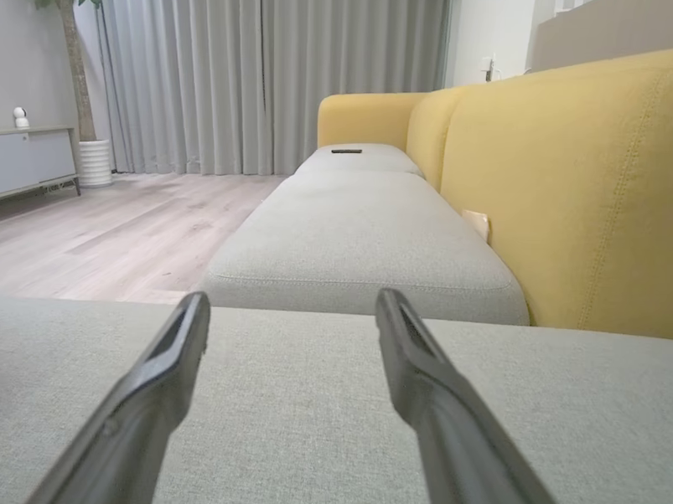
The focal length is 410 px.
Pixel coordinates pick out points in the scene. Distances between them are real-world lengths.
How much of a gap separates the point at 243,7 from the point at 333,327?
3772mm

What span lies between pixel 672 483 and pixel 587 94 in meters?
0.566

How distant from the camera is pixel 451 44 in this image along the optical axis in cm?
326.3

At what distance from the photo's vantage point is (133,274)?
4.985 feet

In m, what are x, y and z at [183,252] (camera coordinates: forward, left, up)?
(1.760, 0.676, -0.001)

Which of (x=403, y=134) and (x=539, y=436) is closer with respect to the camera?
(x=539, y=436)

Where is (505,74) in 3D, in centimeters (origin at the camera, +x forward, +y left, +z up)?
(198.1, -75.4, 79.6)

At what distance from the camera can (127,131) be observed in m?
3.802

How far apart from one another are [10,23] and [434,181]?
301.1cm

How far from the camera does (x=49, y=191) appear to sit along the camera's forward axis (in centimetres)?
302.4

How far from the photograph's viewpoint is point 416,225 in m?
0.883

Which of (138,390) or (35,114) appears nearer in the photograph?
(138,390)

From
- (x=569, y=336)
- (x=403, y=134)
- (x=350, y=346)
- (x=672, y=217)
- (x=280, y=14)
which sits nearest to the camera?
(x=350, y=346)

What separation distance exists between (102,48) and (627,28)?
13.006 feet

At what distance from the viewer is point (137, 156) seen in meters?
3.878

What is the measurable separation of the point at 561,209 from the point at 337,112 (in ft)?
7.937

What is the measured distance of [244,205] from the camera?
265.0 centimetres

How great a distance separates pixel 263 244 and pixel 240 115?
331.1 cm

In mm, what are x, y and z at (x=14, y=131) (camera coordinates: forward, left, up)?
(2230, 1889, 720)

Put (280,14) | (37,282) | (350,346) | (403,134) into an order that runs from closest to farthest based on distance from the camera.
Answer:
1. (350,346)
2. (37,282)
3. (403,134)
4. (280,14)

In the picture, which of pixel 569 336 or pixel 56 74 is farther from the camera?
pixel 56 74

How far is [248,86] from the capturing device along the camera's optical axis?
11.966ft

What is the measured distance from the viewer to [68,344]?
0.375m
